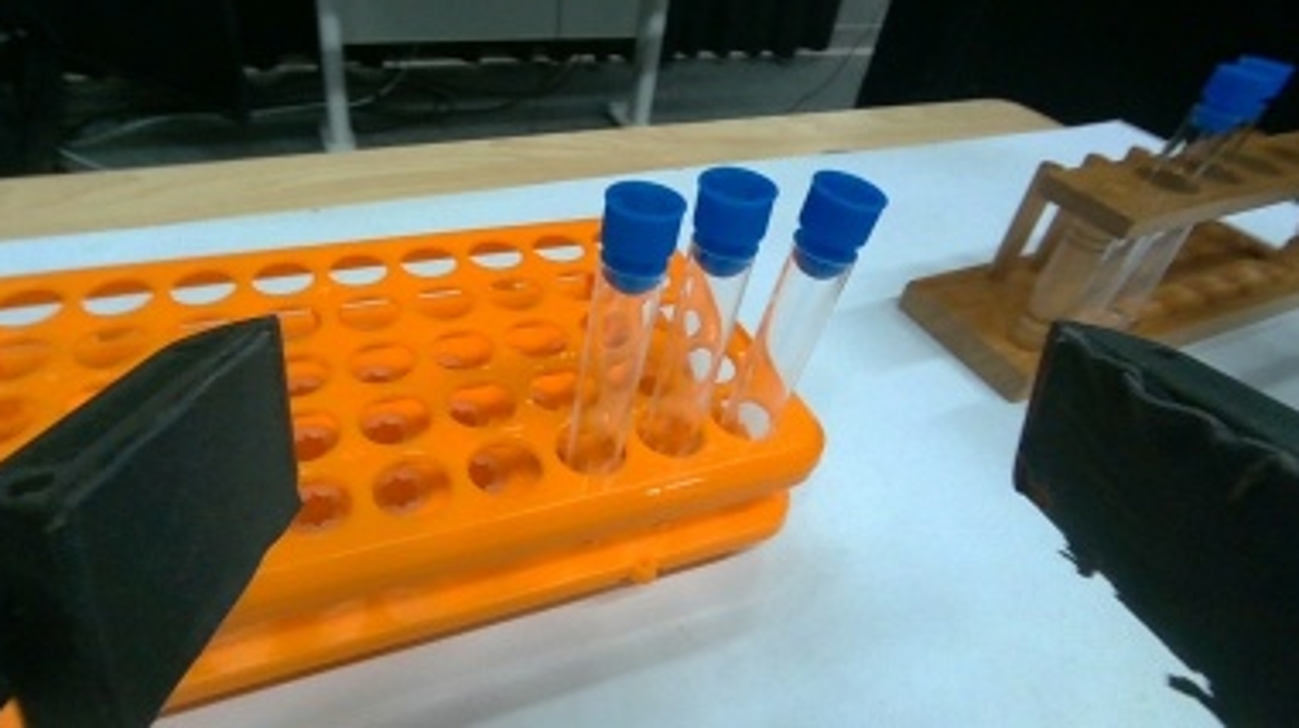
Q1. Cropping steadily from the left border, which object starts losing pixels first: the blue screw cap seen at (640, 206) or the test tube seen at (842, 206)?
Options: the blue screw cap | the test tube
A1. the blue screw cap

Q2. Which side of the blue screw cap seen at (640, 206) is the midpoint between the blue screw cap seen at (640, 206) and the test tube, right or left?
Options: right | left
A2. right

